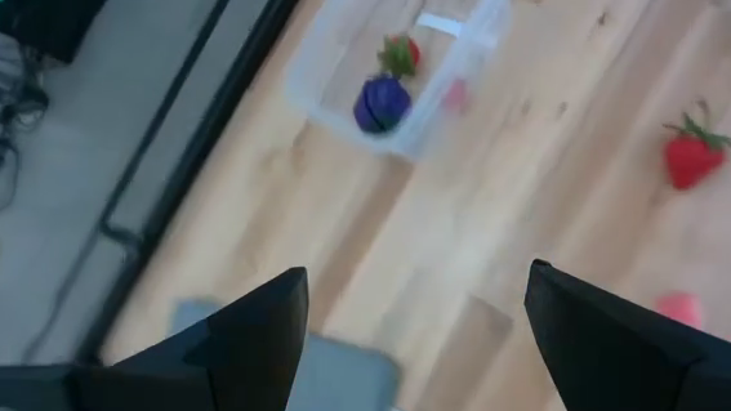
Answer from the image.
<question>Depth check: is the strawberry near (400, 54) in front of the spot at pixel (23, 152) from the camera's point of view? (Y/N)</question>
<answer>Y</answer>
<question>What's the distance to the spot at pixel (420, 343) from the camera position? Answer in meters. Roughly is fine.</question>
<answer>0.32</answer>
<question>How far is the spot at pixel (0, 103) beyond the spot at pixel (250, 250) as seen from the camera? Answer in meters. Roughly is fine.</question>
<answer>1.97</answer>
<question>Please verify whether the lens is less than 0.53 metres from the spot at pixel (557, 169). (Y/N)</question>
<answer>Y</answer>
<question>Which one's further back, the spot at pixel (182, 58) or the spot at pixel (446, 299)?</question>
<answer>spot at pixel (182, 58)</answer>
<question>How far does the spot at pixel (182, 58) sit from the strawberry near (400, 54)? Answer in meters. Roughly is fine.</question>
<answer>1.89</answer>
